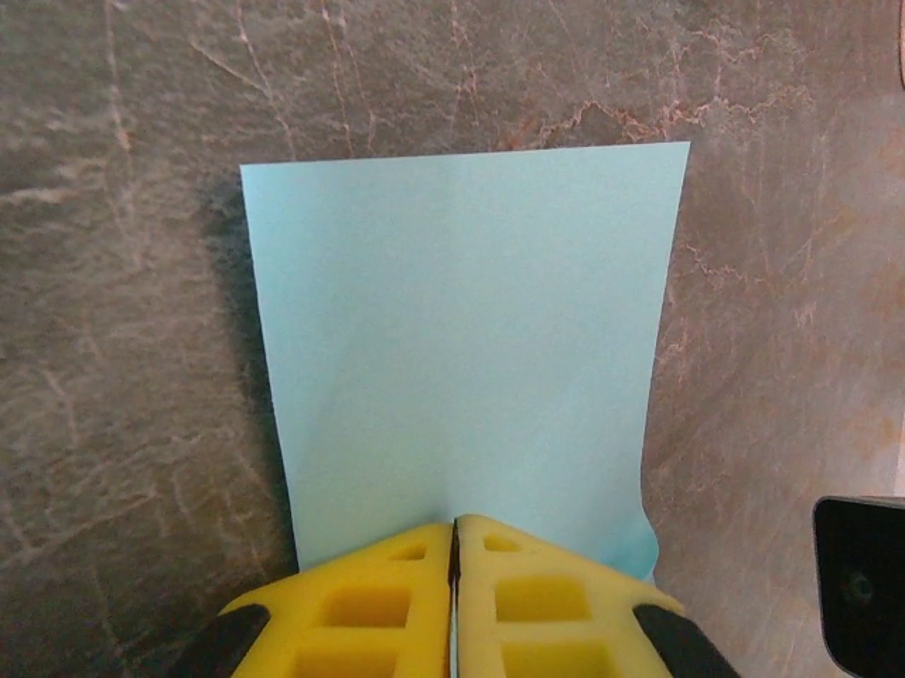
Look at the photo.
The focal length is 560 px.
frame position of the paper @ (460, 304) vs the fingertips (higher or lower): higher
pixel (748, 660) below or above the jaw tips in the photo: below
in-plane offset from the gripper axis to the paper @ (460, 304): right by 1 mm; up by 37 mm
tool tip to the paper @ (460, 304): 41 mm
